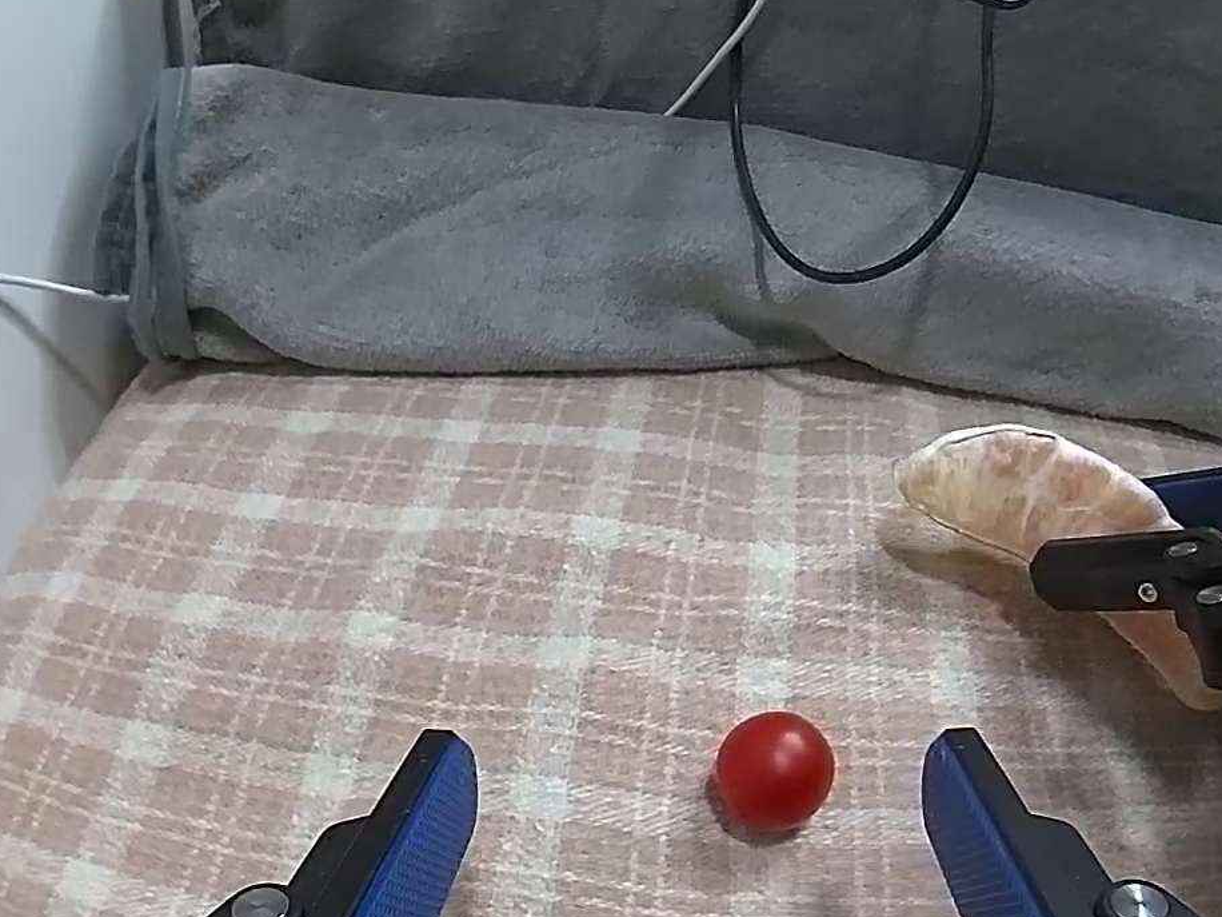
width of the small red tomato - 3 centimeters
nearer the camera, the folded grey blanket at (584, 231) or the small red tomato - The small red tomato
the segment depth from viewpoint - 20 centimeters
